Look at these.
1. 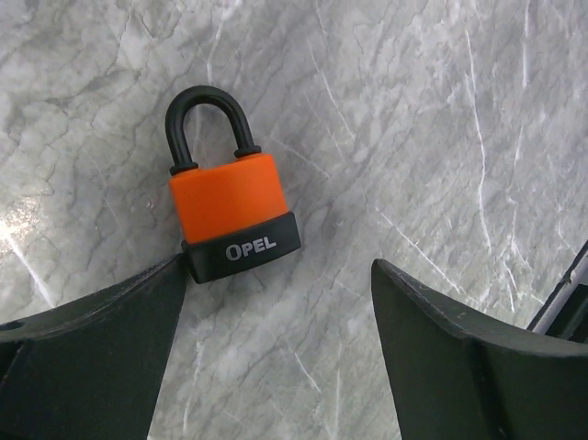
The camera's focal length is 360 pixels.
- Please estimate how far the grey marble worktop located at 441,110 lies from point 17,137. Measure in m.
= 0.194
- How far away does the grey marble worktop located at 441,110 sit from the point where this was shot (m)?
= 0.196
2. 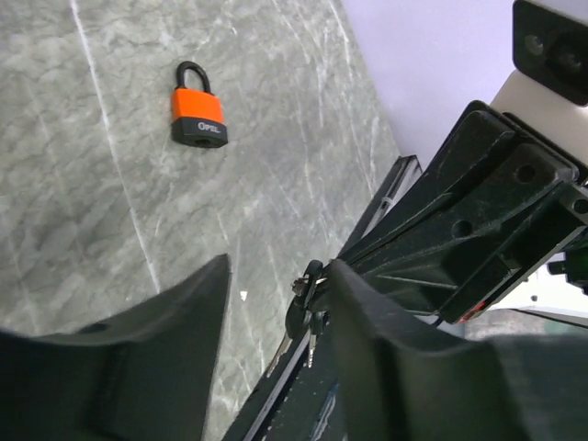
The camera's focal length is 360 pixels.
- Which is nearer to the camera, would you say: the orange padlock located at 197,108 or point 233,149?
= orange padlock located at 197,108
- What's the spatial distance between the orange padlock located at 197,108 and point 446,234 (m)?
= 0.219
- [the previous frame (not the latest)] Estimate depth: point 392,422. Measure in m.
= 0.221
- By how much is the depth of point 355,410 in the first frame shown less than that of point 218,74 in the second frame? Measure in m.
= 0.134
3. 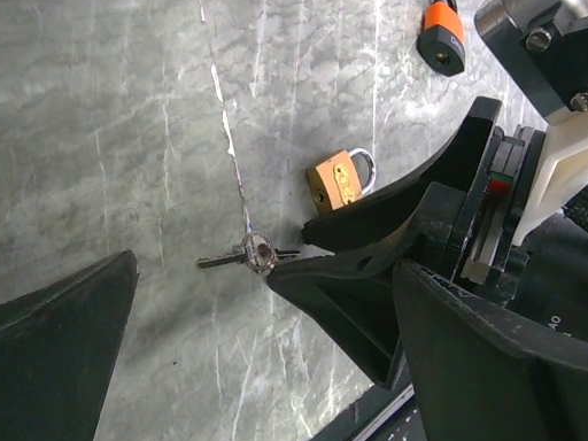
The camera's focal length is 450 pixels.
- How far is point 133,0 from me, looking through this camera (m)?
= 0.192
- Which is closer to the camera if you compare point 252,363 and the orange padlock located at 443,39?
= point 252,363
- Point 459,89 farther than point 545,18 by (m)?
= 0.296
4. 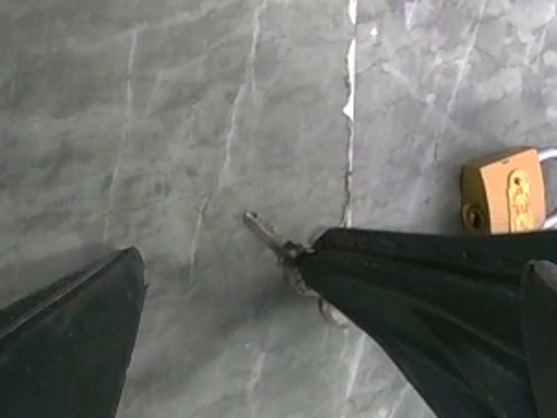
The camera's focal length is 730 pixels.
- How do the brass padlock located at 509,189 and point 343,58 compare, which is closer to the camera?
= point 343,58
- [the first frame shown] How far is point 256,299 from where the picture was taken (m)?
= 0.170
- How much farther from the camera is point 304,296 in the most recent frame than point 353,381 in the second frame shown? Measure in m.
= 0.125
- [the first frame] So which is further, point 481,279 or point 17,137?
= point 481,279
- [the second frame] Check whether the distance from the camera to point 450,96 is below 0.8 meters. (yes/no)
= Yes.
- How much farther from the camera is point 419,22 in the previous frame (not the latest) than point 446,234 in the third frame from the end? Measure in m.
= 0.198
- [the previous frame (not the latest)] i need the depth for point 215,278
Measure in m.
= 0.218
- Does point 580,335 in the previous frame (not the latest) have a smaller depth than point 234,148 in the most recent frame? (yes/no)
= Yes.
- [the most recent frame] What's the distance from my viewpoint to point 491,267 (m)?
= 0.170
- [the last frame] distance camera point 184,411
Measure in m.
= 0.194
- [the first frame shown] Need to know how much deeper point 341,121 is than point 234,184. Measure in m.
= 0.037
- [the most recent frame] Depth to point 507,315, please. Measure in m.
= 0.159
